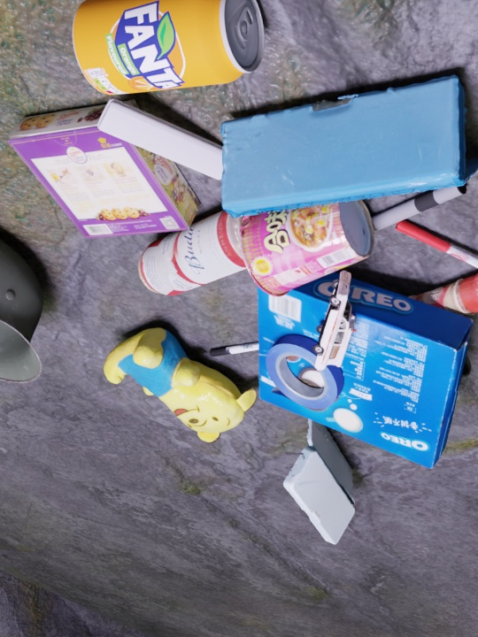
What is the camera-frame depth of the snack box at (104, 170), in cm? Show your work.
Opposite edges: (11, 133), (196, 213)
Physical span parallel to the image plane ≈ 21.1 cm
Apparent span = √((196 − 11)² + (213 − 133)²) = 202 px
Focal length ≈ 810 px
Distance = focal length × physical span ÷ apparent span = 810 × 21.1 ÷ 202 = 84.6 cm
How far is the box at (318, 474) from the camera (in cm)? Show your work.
Opposite edges: (310, 420), (336, 543)
Physical span parallel to the image plane ≈ 18.8 cm
Apparent span = √((336 − 310)² + (543 − 420)²) = 126 px
Distance = focal length × physical span ÷ apparent span = 810 × 18.8 ÷ 126 = 120.9 cm
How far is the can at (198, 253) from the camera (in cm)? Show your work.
Opposite edges: (139, 275), (240, 237)
Physical span parallel to the image plane ≈ 11.8 cm
Apparent span = √((240 − 139)² + (275 − 237)²) = 108 px
Distance = focal length × physical span ÷ apparent span = 810 × 11.8 ÷ 108 = 88.5 cm
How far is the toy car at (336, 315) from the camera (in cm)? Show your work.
Opposite edges: (350, 272), (318, 370)
Physical span parallel to the image plane ≈ 10.7 cm
Apparent span = √((350 − 318)² + (370 − 272)²) = 103 px
Distance = focal length × physical span ÷ apparent span = 810 × 10.7 ÷ 103 = 84.1 cm
